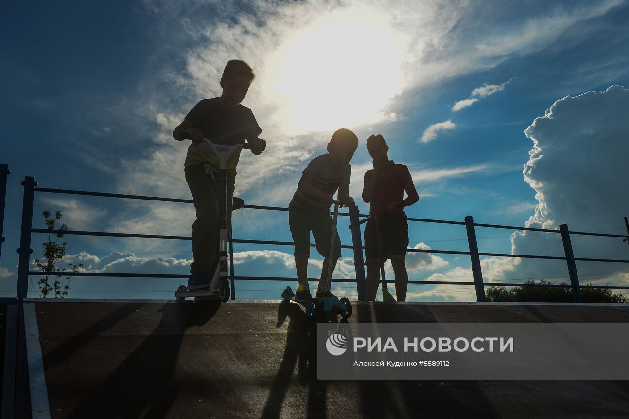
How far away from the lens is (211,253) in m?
3.67

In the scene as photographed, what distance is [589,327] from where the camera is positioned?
165 inches

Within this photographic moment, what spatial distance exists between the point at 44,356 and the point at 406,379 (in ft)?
5.71

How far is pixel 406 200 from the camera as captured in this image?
186 inches

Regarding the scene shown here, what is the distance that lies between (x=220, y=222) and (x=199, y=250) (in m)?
0.26

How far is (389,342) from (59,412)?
1859 millimetres

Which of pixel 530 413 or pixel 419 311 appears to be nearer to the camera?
pixel 530 413

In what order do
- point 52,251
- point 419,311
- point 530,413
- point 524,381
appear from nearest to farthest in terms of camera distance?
point 530,413
point 524,381
point 419,311
point 52,251

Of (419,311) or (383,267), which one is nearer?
(419,311)

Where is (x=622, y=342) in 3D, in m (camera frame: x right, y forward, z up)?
(2.36, 3.83, -1.02)

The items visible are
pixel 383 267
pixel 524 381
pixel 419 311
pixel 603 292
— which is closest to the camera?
pixel 524 381

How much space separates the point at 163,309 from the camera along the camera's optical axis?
335 centimetres

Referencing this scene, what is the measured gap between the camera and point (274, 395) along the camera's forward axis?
2.22 meters

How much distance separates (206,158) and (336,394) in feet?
6.92

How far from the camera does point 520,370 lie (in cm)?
295

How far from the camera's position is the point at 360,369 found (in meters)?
2.68

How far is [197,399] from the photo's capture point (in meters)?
2.08

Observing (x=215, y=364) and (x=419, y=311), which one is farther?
(x=419, y=311)

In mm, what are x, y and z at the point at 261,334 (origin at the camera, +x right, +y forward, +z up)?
(-321, 3038, -755)

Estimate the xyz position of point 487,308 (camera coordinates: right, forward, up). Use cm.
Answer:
(153, 442, -87)

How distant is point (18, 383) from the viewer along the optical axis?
7.28 ft

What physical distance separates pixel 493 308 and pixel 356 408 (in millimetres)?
2672

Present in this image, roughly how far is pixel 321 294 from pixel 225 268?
68cm
